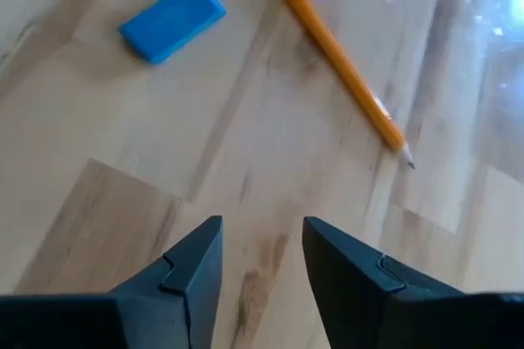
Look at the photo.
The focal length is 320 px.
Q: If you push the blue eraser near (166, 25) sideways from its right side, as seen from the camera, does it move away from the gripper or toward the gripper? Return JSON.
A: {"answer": "away from the gripper"}
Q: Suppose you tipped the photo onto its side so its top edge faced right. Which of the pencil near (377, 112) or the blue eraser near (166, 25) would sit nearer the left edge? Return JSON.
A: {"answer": "the pencil"}
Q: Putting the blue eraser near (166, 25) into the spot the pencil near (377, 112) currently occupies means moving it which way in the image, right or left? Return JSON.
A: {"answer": "right"}
